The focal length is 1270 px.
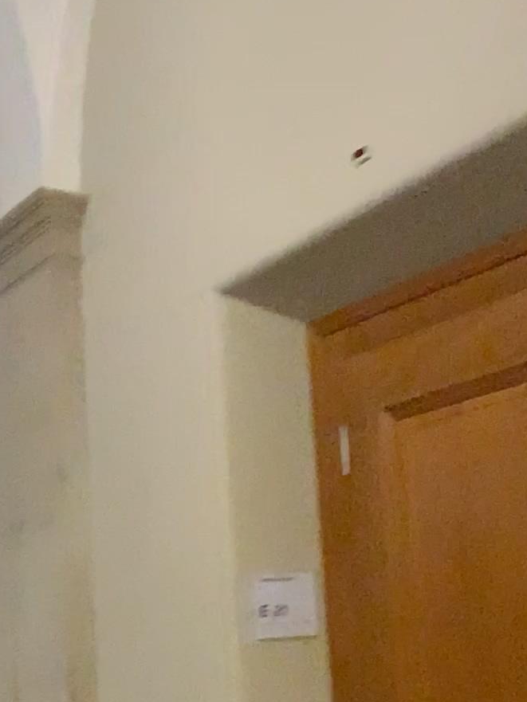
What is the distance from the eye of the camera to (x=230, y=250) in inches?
161

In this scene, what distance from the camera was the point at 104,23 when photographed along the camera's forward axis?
496 centimetres

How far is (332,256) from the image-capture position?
3800 mm

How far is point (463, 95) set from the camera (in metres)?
3.22

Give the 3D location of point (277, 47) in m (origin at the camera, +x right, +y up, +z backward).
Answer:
(0.04, 0.90, -3.94)

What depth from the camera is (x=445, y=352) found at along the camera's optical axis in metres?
3.67

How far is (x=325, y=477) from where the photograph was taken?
4.05m

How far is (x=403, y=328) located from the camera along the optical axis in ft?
12.6

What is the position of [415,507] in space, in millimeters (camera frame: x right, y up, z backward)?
(444, -455, -3698)

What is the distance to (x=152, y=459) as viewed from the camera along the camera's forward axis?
439cm

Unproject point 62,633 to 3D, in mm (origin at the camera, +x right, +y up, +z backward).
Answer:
(-765, -1072, -4763)

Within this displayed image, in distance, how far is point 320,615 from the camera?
13.1 feet
